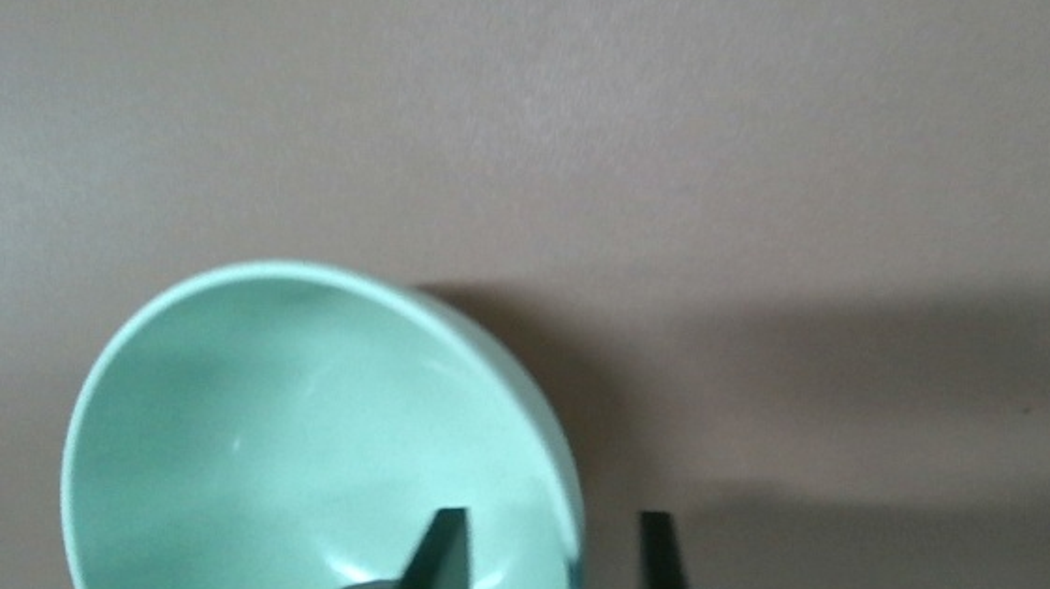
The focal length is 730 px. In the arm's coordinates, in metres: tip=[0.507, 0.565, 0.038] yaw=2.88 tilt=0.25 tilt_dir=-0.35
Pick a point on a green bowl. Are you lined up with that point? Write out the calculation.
Green bowl: pixel (281, 417)
Spot straight below the gripper: (603, 483)
Error right in the image ≈ -0.090 m
Error up in the image ≈ 0.019 m
Image right, in the arm's axes = (cos(yaw), sin(yaw)) = (cos(2.88), sin(2.88)) = (-0.966, 0.259)
Image up, in the arm's axes = (-sin(yaw), cos(yaw)) = (-0.259, -0.966)
Move = error right × image right + error up × image up = -0.090 × (-0.966, 0.259) + 0.019 × (-0.259, -0.966) = (0.082, -0.042) m
New position = tip + move = (0.507, 0.565) + (0.082, -0.042) = (0.589, 0.523) m
Distance to move = √(0.082² + (-0.042)²) = 0.092 m
Lined up (within 0.02 m)? 0.092 ≥ 0.02, so no
